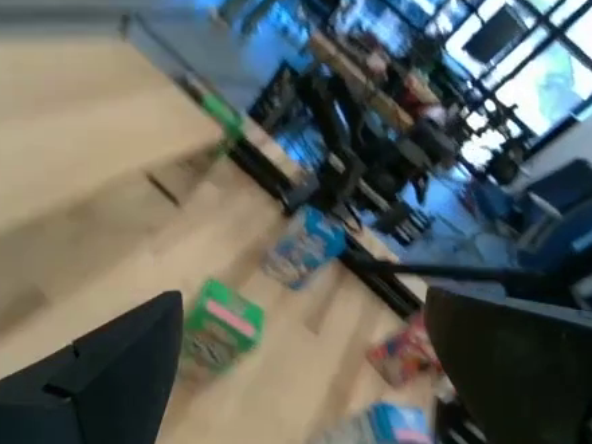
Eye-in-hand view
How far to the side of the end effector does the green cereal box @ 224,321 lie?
left: 4.6 centimeters
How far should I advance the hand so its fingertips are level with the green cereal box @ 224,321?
25.6 centimeters
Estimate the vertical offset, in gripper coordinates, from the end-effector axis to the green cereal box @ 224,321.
down: 16.0 centimeters
